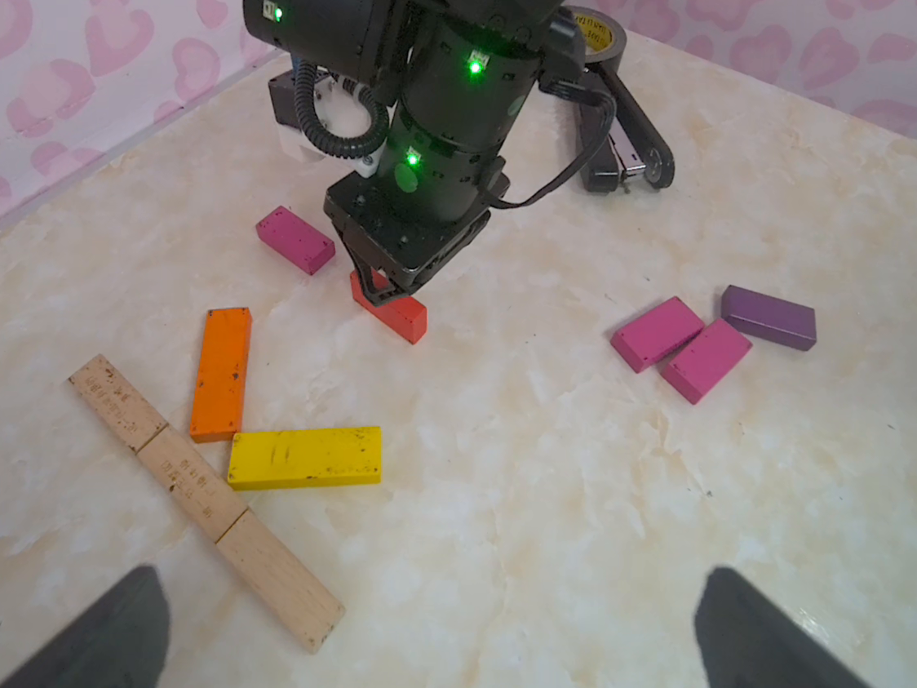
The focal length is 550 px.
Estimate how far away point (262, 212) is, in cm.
46.6
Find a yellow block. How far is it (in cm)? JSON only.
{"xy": [305, 456], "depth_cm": 33.0}
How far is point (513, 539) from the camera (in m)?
0.319
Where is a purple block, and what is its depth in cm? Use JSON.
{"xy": [768, 317], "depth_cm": 39.2}
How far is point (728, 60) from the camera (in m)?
0.646
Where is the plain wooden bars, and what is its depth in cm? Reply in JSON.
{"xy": [174, 467], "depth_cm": 32.7}
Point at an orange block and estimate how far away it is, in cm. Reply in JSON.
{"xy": [222, 374], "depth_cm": 36.2}
